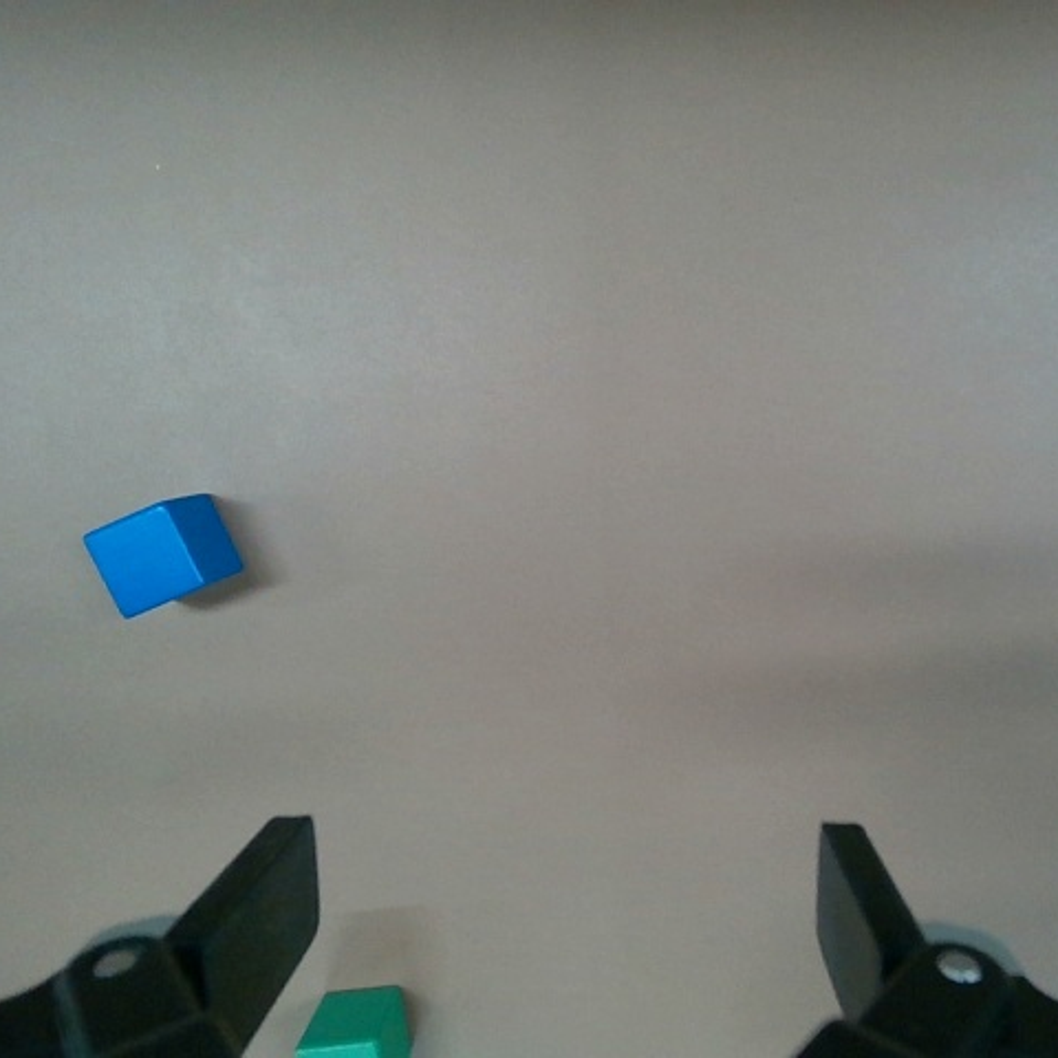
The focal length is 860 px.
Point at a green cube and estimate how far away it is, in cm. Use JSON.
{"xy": [360, 1023], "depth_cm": 50.7}
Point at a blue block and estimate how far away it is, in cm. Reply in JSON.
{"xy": [170, 549], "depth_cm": 44.4}
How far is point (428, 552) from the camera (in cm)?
49.8
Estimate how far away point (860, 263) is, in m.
0.479
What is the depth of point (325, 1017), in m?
0.515
